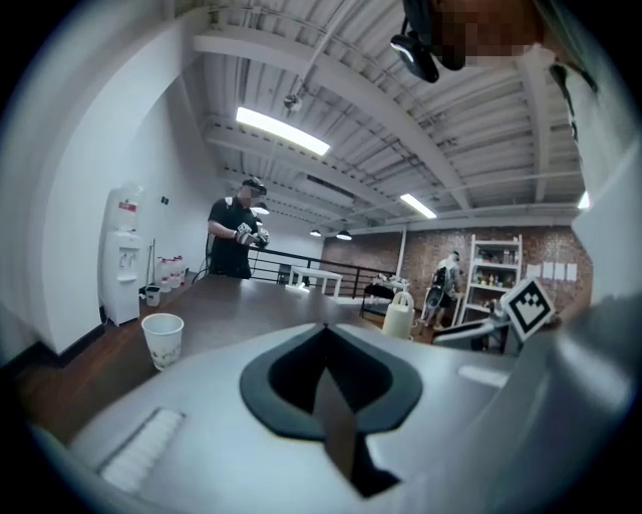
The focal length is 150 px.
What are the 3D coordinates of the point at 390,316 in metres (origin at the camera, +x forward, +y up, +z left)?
(0.270, -0.127, -0.136)

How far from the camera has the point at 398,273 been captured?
153.34 inches

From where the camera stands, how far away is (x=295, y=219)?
5.003 metres

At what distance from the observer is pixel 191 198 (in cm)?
207.5

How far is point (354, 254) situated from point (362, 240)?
0.603 metres

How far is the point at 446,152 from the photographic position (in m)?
1.509

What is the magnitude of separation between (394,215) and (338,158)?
2.482 m

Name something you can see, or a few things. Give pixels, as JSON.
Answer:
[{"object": "white water cooler", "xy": [124, 255]}, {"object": "person", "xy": [232, 241]}]

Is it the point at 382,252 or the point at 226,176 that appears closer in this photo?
the point at 226,176

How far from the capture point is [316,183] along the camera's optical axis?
9.670 ft

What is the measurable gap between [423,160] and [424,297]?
10.069 ft

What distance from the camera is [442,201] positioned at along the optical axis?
273.4 centimetres

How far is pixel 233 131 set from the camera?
1.846 m

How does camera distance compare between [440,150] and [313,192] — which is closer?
[440,150]

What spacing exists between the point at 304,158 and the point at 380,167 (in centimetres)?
136.4

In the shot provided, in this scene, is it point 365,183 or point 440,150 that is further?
point 365,183

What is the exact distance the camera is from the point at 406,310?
26.0 cm

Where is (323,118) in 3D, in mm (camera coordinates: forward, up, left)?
(1572, 1731, -23)
